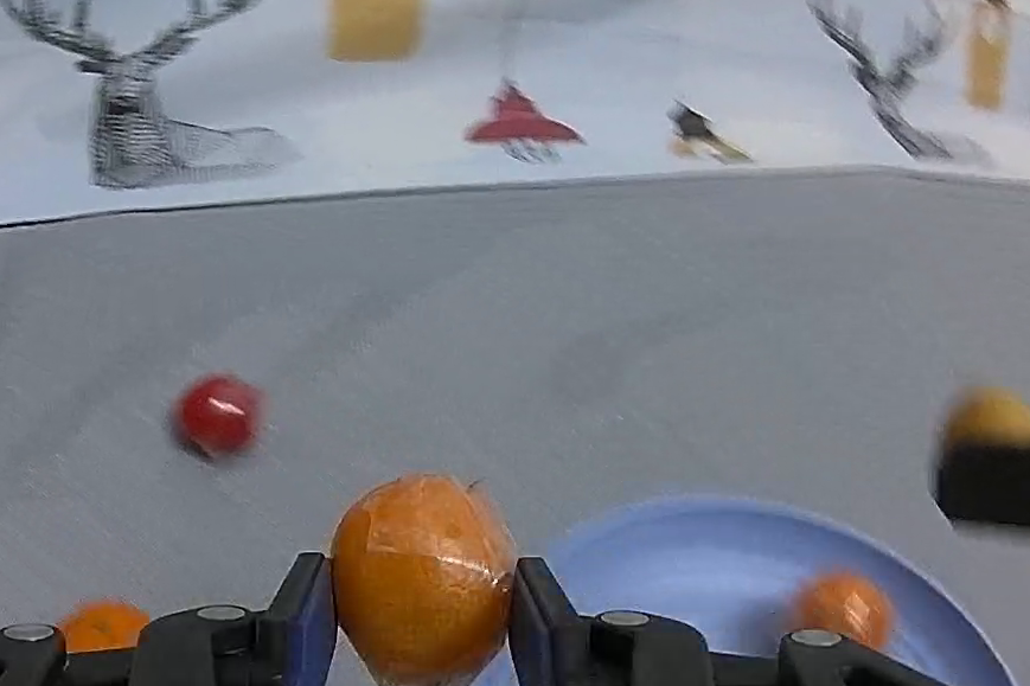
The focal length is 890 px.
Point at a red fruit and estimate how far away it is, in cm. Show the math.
Position in the image: (218, 412)
Opposite edges: (200, 451), (237, 378)
Span in the image = √((237 − 200)² + (451 − 378)²) = 82 px
Physical span ≈ 3.2 cm
Depth = focal length × physical span ÷ span in the image = 890 × 3.2 ÷ 82 = 34.7 cm
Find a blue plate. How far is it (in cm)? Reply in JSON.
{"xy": [712, 563], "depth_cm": 30.7}
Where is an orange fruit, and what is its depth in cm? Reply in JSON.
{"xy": [423, 552], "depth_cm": 14.6}
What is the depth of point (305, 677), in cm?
11.1
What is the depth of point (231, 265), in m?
0.433
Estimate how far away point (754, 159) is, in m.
0.591
